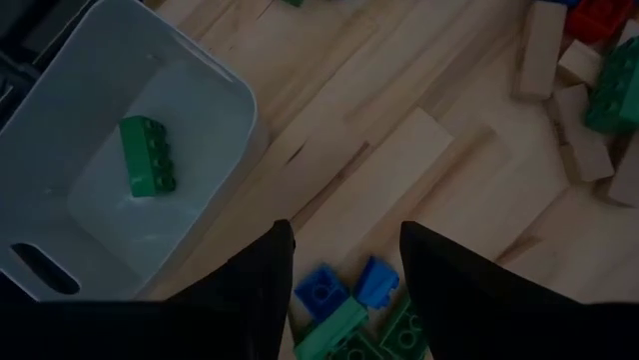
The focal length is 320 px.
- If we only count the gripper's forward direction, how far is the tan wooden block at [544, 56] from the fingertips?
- It's 17.8 cm.
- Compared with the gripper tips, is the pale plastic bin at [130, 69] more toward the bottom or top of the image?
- The pale plastic bin at [130, 69] is closer to the top edge than the gripper tips.
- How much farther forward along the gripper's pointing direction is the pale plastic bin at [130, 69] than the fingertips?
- Something like 18.3 cm.
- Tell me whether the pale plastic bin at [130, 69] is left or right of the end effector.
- I'd say left.
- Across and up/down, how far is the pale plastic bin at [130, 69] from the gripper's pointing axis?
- The sideways and vertical offset from the gripper's axis to the pale plastic bin at [130, 69] is 16.9 cm to the left and 5.3 cm up.
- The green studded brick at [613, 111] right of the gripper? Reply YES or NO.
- YES
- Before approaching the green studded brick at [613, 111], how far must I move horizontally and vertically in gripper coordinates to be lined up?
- Move 19.3 cm to the right and 2.6 cm up.
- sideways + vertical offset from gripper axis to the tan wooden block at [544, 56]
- The alignment correction needed for the tan wooden block at [544, 56] in the gripper frame is 16.7 cm to the right and 6.3 cm up.
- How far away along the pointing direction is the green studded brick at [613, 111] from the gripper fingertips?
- Looks like 13.1 cm.
